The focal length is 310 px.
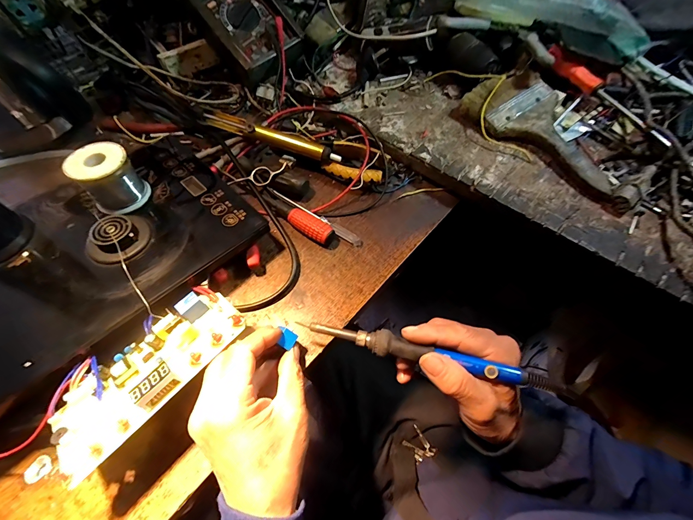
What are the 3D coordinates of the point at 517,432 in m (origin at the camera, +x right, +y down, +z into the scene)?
(0.146, 0.148, 0.263)

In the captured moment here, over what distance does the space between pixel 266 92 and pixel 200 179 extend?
7.52 inches

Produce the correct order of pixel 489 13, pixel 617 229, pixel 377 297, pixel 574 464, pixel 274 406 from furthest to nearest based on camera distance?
pixel 377 297 → pixel 489 13 → pixel 617 229 → pixel 574 464 → pixel 274 406

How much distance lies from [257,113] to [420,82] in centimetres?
24.7

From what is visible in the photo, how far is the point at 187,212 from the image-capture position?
323 millimetres

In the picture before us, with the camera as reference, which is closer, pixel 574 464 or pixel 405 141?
pixel 574 464

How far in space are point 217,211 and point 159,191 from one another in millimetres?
73

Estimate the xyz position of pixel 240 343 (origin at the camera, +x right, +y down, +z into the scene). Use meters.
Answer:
(-0.083, 0.065, 0.240)

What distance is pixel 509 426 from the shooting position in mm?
254

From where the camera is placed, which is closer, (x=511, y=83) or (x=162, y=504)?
(x=162, y=504)

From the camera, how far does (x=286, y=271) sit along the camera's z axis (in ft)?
1.11

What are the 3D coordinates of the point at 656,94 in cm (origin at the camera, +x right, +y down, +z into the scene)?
(39.9, -21.3, 39.6)

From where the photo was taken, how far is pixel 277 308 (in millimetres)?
321

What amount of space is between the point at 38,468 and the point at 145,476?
83mm

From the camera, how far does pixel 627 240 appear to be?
0.33 metres

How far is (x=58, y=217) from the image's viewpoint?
31.4cm

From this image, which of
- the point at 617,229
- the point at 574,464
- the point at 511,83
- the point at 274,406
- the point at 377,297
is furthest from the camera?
the point at 377,297

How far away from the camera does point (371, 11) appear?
45.9 centimetres

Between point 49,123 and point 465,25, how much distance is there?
0.58m

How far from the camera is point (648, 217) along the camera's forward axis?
0.34 m

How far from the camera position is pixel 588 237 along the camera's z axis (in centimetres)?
32.7

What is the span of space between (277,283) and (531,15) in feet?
1.80

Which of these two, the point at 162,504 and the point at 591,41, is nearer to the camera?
the point at 162,504
